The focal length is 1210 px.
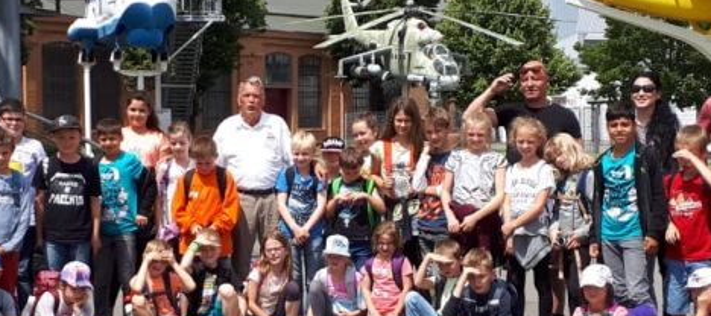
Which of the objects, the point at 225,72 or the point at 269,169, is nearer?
the point at 269,169

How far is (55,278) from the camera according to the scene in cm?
789

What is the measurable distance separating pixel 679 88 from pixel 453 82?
8.56 metres

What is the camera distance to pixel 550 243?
7.92 metres

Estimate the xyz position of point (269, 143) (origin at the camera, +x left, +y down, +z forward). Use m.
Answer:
(0.64, -0.11, 9.00)

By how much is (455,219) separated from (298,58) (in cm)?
4673

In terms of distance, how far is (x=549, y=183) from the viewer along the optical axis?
7.84 meters

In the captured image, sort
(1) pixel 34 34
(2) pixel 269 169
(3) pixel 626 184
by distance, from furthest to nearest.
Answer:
(1) pixel 34 34 > (2) pixel 269 169 > (3) pixel 626 184

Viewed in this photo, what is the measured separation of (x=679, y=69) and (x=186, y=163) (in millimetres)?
38546

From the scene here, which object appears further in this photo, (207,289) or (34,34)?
(34,34)

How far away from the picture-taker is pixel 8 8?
686 inches

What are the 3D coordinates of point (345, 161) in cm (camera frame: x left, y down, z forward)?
(7, 3, 854)

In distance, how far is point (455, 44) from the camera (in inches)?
2069

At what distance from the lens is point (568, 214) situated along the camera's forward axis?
7.91 metres

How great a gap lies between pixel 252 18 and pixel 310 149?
3943 centimetres

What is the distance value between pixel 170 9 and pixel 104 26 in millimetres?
1327

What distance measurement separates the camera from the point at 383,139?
8885 mm

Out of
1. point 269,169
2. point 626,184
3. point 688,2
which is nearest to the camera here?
point 626,184

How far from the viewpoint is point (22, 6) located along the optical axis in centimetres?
1840

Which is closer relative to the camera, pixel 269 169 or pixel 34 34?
pixel 269 169

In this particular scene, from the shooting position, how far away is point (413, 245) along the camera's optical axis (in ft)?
28.6

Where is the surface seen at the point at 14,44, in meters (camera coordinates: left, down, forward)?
(5.02, -1.67, 17.75)

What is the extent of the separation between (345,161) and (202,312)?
1443mm
